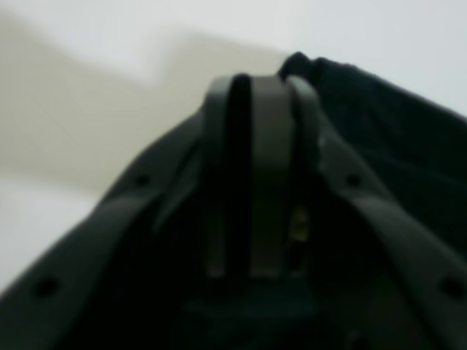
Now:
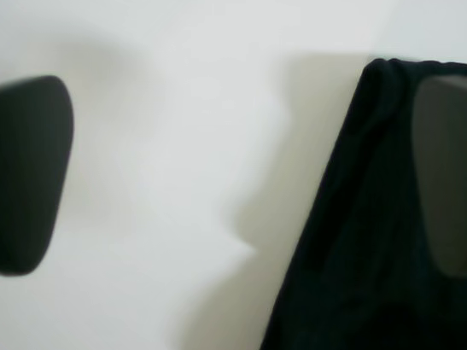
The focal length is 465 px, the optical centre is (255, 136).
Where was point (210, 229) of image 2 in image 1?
hidden
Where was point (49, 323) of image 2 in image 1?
out of view
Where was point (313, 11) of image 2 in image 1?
[223, 14]
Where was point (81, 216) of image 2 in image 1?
out of view
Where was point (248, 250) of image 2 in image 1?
hidden
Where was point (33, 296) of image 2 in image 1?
out of view
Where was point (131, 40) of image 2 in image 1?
[17, 25]
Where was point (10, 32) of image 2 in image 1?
out of view
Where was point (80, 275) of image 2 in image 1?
out of view
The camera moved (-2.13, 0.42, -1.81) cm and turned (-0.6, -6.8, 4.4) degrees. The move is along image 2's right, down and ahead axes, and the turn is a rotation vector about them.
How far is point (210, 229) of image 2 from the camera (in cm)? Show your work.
Match in image 1: hidden, so can't triangulate
Estimated depth ≈ 21.1 cm
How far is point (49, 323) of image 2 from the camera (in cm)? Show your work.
Match in image 1: out of view, so can't triangulate
Estimated depth ≈ 22.0 cm
